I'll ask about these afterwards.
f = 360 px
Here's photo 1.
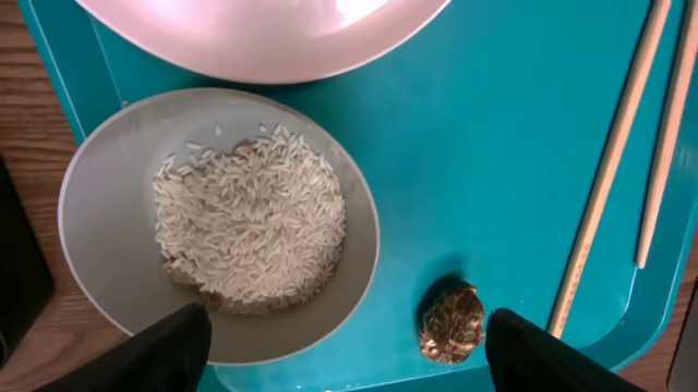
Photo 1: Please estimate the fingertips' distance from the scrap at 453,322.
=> Roughly 11.6 cm.
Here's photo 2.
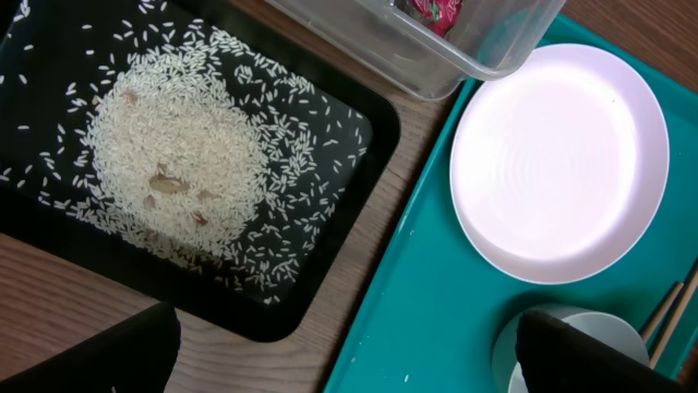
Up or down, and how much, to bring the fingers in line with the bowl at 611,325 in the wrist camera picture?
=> Down 13.8 cm.
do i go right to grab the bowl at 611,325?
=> Yes.
